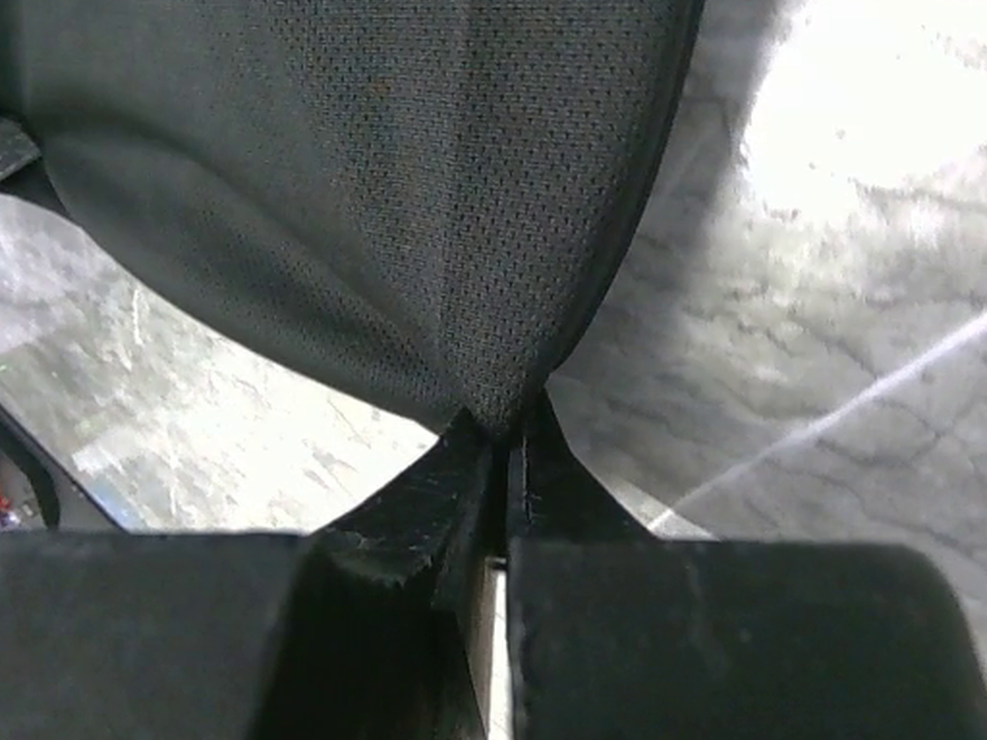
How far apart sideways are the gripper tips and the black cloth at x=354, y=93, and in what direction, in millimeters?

Should be 26 mm left.

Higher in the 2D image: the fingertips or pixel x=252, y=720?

The fingertips are higher in the 2D image.

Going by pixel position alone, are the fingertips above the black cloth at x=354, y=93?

No.

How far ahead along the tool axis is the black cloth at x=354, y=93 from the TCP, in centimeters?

The black cloth at x=354, y=93 is 2.9 cm ahead.

